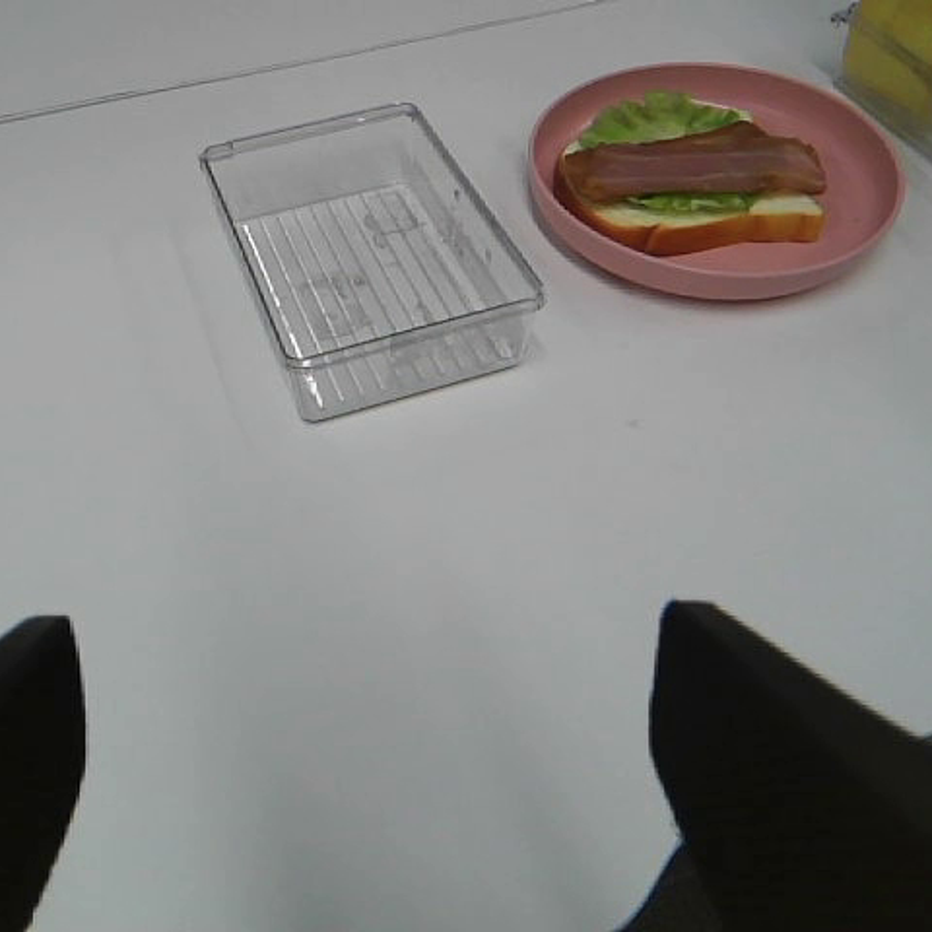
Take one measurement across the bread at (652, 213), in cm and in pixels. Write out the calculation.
Physical span ≈ 14.7 cm
Edge pixels: (558, 199), (819, 238)
Span in pixels = sqrt((819 - 558)^2 + (238 - 199)^2) = 264 px
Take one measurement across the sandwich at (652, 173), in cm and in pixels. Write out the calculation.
Physical span ≈ 15.1 cm
Edge pixels: (556, 173), (824, 173)
Span in pixels = 824 - 556 = 268 px
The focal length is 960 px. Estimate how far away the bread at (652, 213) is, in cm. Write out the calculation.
Depth = focal length * physical span / span in pixels = 960 * 14.7 / 264 = 53.5 cm
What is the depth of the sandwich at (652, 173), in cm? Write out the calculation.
Depth = focal length * physical span / span in pixels = 960 * 15.1 / 268 = 54.1 cm
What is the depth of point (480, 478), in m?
0.450
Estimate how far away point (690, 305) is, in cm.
52.3
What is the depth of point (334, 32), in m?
0.736
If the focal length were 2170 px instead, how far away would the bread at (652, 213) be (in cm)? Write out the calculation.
Depth = focal length * physical span / span in pixels = 2170 * 14.7 / 264 = 120.8 cm
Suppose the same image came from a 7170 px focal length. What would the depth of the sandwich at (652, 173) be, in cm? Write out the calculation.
Depth = focal length * physical span / span in pixels = 7170 * 15.1 / 268 = 404.0 cm
